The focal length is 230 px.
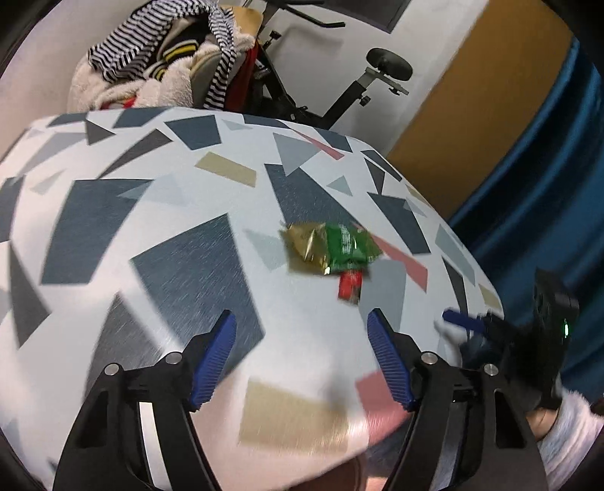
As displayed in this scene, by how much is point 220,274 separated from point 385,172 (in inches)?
18.53

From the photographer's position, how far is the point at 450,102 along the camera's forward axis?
1.474 feet

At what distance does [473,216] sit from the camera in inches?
23.02

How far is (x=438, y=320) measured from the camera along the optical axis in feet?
0.854

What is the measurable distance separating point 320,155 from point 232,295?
1.124 ft

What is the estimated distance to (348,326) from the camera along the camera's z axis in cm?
20.9

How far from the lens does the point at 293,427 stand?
0.442 feet

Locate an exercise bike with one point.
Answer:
(342, 100)

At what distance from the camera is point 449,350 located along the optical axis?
235 mm

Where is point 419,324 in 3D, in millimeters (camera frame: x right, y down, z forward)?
(143, 88, 244)

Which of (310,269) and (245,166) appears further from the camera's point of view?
(245,166)

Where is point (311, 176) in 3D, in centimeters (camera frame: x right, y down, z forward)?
(1.9, -12.0, 35.8)

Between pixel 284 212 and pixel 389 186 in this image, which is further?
pixel 389 186

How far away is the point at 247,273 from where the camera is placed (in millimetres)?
205

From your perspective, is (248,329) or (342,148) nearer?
(248,329)

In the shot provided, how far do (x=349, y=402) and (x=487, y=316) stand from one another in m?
0.195

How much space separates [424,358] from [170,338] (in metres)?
0.161

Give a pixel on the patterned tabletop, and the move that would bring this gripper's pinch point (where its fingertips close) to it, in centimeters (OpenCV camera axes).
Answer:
(181, 234), offset (-11.3, -5.1, 7.1)

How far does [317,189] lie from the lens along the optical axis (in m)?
0.337

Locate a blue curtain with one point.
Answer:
[547, 189]
